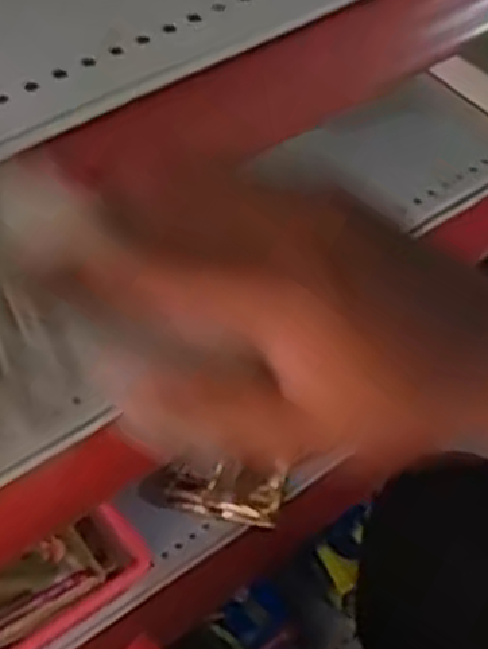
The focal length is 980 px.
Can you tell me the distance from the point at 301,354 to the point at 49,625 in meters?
0.427

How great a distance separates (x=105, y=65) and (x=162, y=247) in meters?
0.141

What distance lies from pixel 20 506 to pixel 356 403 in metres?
0.271

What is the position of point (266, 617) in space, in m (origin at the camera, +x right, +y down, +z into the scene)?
(0.022, 0.283, 0.961)

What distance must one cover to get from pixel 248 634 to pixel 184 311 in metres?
0.744

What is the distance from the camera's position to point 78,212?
0.280 m

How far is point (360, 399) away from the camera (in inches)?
11.83

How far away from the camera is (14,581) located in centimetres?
66.5

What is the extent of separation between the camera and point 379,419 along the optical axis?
302mm

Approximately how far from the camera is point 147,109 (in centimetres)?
39.1

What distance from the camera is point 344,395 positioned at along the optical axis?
299 mm

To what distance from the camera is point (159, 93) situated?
1.294 feet

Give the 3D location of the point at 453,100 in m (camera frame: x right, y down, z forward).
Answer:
(0.146, -0.157, 0.672)

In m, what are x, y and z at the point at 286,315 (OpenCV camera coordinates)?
(0.013, -0.003, 0.289)

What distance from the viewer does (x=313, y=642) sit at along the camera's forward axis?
3.197 ft

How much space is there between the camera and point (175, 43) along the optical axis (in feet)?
1.308
